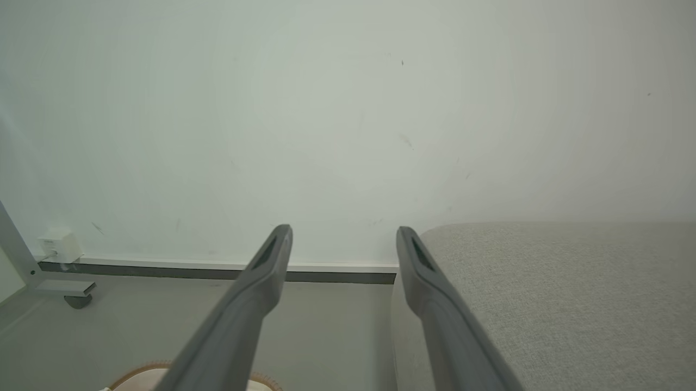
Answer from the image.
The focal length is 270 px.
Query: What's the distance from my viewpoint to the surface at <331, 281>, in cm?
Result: Around 83.5 cm.
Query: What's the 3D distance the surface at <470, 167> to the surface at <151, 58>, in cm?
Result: Looks like 77.7 cm.
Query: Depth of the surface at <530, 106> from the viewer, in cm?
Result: I'd estimate 57.9 cm.
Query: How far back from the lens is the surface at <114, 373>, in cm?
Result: The camera is 57.1 cm from the surface at <114, 373>.
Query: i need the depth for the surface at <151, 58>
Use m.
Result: The camera is 0.574 m from the surface at <151, 58>.
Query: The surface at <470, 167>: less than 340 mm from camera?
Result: No
